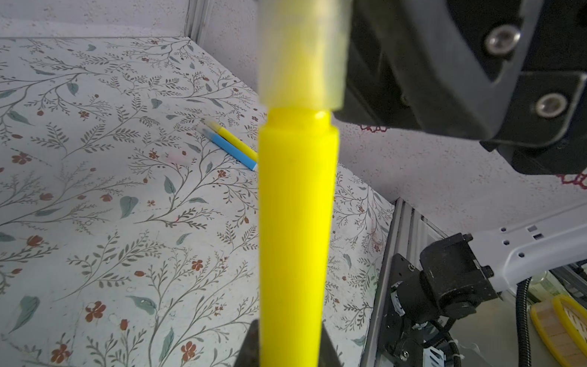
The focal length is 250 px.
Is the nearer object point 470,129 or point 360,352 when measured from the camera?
point 470,129

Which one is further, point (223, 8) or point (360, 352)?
point (223, 8)

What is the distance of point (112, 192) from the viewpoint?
320mm

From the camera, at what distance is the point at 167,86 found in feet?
1.683

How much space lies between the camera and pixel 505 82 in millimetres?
70

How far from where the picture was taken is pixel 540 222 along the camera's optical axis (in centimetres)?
30.8

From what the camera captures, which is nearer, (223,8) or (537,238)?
(537,238)

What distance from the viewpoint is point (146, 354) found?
234 millimetres

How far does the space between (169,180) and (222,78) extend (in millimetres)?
367

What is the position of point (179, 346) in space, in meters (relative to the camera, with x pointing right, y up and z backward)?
(-0.116, -0.156, -0.250)

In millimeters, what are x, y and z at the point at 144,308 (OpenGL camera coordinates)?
(-156, -122, -257)

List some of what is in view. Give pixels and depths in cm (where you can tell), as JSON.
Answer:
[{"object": "cap", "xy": [303, 44]}, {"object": "yellow pen", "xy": [295, 219], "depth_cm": 4.9}]

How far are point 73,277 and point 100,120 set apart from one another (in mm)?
238

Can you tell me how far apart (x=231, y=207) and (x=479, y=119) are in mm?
362

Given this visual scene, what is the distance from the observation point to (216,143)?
0.469 metres

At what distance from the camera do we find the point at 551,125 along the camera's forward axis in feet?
0.254

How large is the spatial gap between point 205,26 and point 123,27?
0.225 m

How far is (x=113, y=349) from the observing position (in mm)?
226
